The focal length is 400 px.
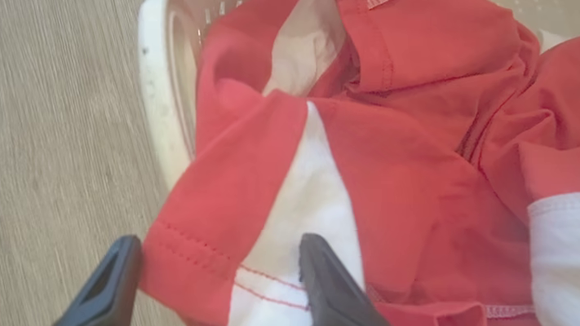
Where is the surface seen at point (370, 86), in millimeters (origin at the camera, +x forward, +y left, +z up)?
(221, -41, 40)

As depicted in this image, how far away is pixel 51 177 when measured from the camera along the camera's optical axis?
0.30 meters

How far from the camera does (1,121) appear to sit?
302 mm

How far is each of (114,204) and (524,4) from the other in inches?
12.98

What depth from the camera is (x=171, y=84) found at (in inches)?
5.01

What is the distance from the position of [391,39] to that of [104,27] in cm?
22.7

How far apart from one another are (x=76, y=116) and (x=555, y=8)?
0.36m

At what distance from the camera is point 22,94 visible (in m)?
0.31

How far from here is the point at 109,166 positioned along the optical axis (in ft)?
0.99

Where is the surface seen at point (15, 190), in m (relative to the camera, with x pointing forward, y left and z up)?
(0.295, 0.224, -0.021)

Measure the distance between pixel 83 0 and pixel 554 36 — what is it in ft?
1.16

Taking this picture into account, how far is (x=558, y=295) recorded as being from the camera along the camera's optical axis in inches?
5.36

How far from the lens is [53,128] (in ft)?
0.99

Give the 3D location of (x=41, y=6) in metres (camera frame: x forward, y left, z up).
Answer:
(0.316, 0.207, 0.132)

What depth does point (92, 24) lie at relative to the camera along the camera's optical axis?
1.035ft

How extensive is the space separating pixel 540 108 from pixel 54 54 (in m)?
0.34

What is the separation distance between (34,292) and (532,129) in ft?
1.16

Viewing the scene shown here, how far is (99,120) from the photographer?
30.5cm
